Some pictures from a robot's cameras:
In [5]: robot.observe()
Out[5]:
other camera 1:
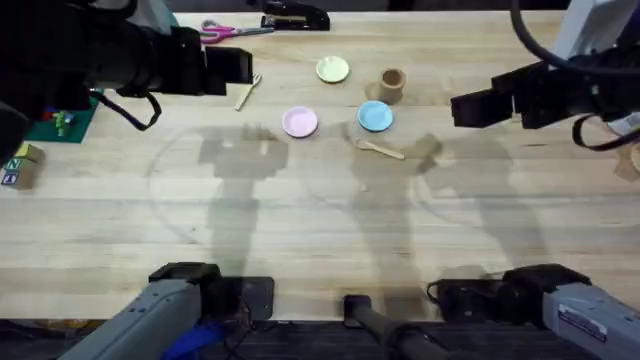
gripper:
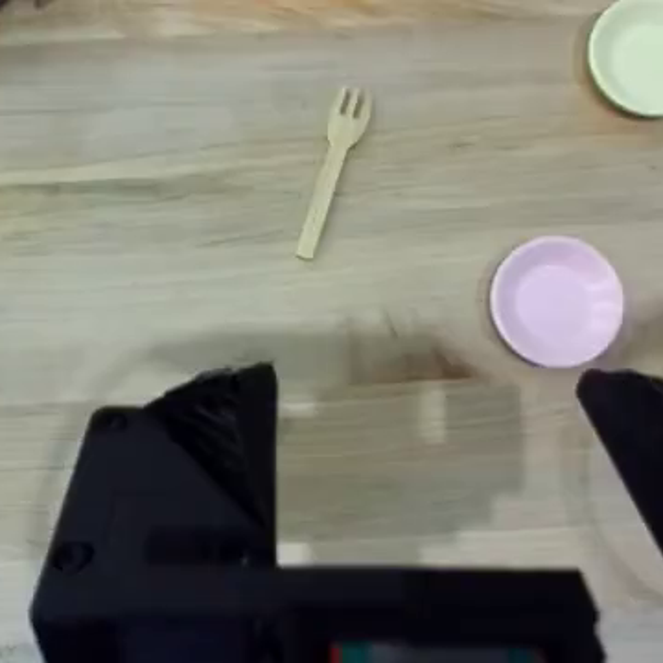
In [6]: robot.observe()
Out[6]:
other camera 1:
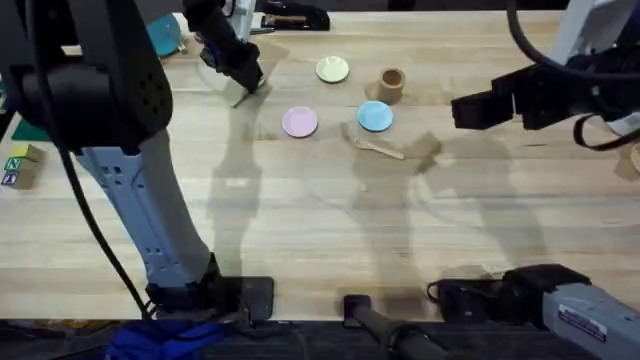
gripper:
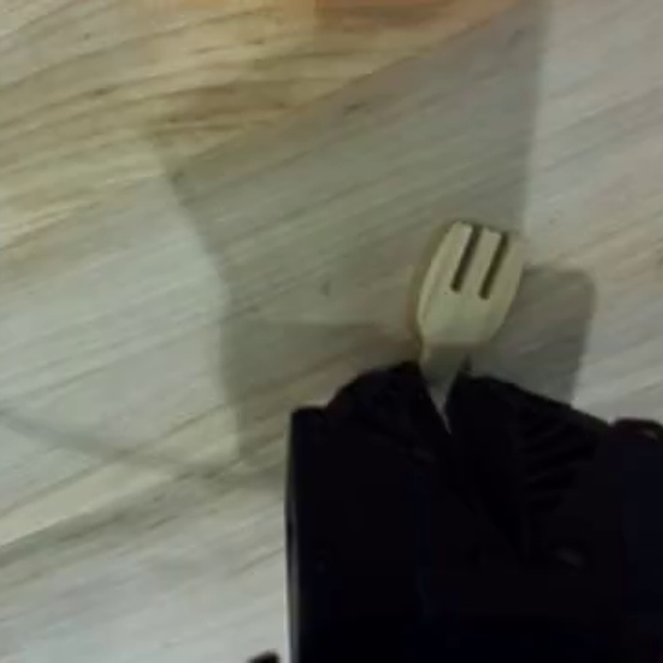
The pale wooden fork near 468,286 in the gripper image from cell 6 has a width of 1.1 inches.
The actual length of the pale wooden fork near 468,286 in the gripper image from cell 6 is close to 2.0 inches.
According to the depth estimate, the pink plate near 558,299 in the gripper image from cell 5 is 16.0 inches from the camera.
